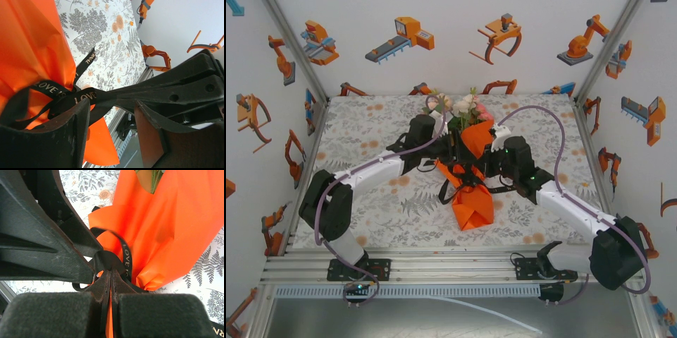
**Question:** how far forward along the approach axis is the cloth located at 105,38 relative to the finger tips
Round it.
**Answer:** 0.29 metres

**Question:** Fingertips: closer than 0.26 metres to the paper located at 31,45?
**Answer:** Yes

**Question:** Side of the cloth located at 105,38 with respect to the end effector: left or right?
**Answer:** Left

